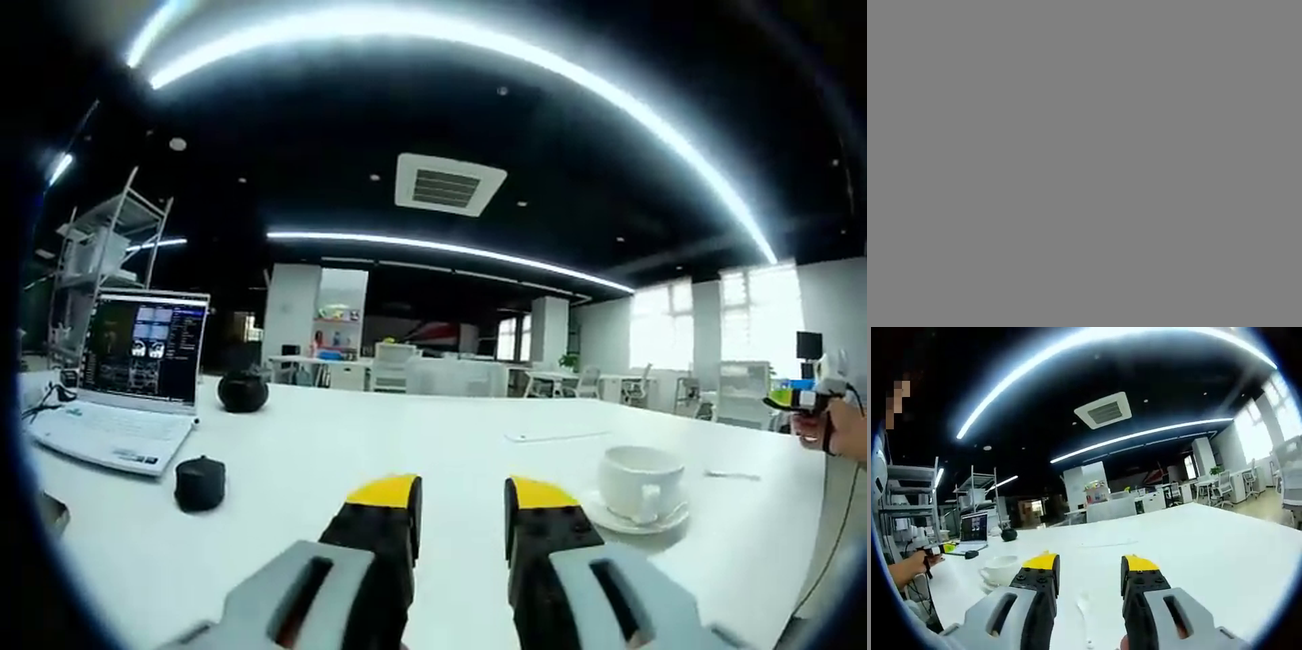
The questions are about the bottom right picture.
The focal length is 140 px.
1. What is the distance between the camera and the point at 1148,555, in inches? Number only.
13.6
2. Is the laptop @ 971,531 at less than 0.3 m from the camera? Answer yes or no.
no
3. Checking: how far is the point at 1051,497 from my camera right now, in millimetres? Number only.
5777
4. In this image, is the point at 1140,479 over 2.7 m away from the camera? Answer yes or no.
yes
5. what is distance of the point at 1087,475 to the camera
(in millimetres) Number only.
4515
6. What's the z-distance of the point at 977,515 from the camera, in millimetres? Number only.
815
